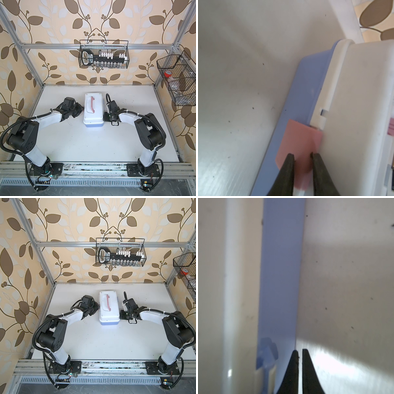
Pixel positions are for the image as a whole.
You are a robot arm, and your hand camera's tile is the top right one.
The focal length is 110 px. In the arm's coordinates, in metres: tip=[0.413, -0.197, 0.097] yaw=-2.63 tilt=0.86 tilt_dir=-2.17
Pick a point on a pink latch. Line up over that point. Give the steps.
Pink latch: at (300, 141)
Spot straight below the gripper: (284, 148)
Error right in the picture ≈ 0.009 m
Error up in the picture ≈ 0.009 m
Picture right, in the arm's axes = (cos(yaw), sin(yaw)) = (cos(-2.63), sin(-2.63)) = (-0.872, -0.490)
Picture up, in the arm's axes = (-sin(yaw), cos(yaw)) = (0.490, -0.872)
Move = error right × picture right + error up × picture up = 0.009 × (-0.872, -0.490) + 0.009 × (0.490, -0.872) = (-0.003, -0.012) m
Target = tip + move = (0.413, -0.197) + (-0.003, -0.012) = (0.410, -0.209) m
Length of the move = √((-0.003)² + (-0.012)²) = 0.012 m
Lined up to begin with (within 0.02 m)? 0.012 < 0.02, so yes
